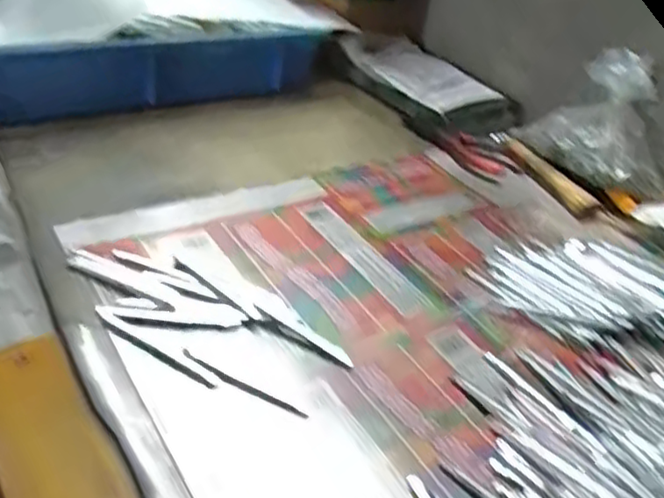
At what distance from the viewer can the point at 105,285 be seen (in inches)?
18.63

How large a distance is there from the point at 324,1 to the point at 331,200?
32.1 cm

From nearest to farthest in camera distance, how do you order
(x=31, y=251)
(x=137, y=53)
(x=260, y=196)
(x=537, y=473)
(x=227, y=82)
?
(x=537, y=473) → (x=31, y=251) → (x=260, y=196) → (x=137, y=53) → (x=227, y=82)

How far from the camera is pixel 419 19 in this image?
0.87 m

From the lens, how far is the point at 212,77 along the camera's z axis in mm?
722

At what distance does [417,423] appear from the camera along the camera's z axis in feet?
1.33

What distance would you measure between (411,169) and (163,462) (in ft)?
1.35

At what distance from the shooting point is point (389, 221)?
0.59 metres

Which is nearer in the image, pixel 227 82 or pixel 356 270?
pixel 356 270

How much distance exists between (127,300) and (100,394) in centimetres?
8.2

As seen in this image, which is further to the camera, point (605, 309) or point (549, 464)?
point (605, 309)

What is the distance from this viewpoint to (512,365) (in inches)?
18.06

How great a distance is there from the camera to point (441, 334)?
0.47 metres

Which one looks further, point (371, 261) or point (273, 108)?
point (273, 108)

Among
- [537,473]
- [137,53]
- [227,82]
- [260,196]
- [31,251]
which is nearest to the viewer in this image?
[537,473]

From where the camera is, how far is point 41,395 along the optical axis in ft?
1.25

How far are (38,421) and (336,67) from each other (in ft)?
1.86

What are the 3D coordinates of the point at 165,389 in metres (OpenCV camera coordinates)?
(-0.097, 0.082, 0.400)

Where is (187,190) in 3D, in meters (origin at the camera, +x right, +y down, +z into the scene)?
(-0.130, -0.052, 0.615)

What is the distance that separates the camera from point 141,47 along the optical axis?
25.82 inches

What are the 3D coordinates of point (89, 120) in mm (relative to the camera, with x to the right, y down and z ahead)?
(-235, -125, 666)

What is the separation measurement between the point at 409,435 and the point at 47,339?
22.7 centimetres

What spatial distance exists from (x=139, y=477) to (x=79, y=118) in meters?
0.43
